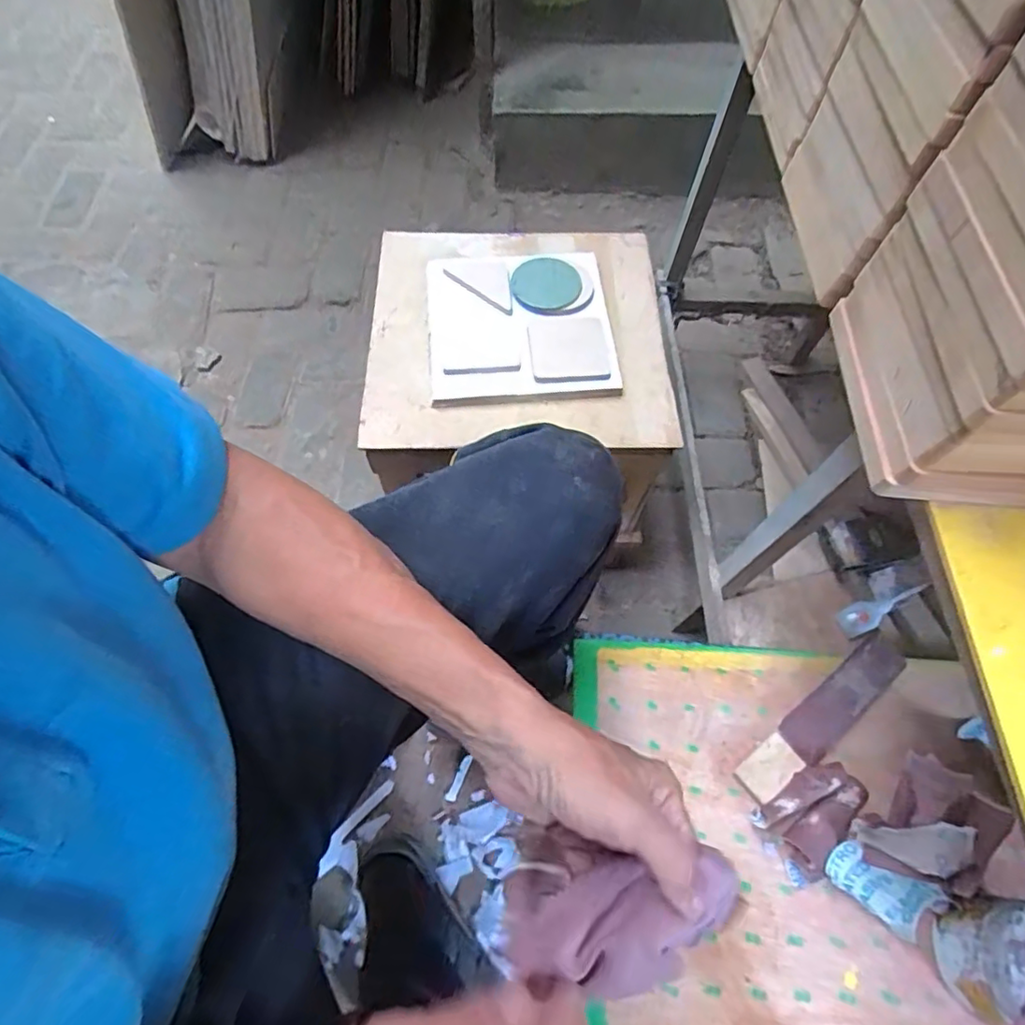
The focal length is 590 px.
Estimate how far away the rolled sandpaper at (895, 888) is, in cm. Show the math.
Opposite edges: (847, 840), (939, 913)
Actual span: about 11.0 cm
Span in the image = sqrt((939 - 847)^2 + (913 - 840)^2) = 117 px
Depth = focal length * actual span / span in the image = 590 * 11.0 / 117 = 55.5 cm
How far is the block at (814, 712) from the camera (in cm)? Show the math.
Opposite edges: (748, 793), (894, 646)
Actual span: about 22.3 cm
Span in the image = sqrt((894 - 748)^2 + (793 - 646)^2) = 207 px
Depth = focal length * actual span / span in the image = 590 * 22.3 / 207 = 63.6 cm
